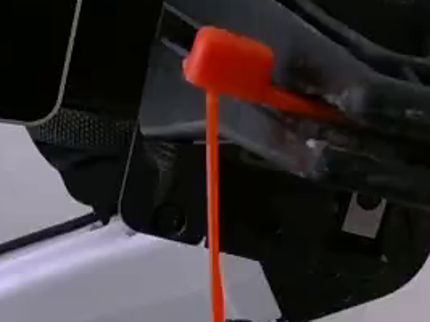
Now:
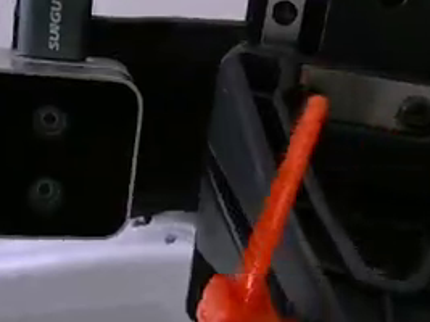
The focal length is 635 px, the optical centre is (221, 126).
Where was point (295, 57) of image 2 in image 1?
moved
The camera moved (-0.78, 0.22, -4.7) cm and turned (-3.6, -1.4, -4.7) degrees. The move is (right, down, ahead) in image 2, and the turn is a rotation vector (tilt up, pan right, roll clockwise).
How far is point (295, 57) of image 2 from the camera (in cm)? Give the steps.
In image 1: it moved, so can't triangulate
Depth ~ 13.5 cm
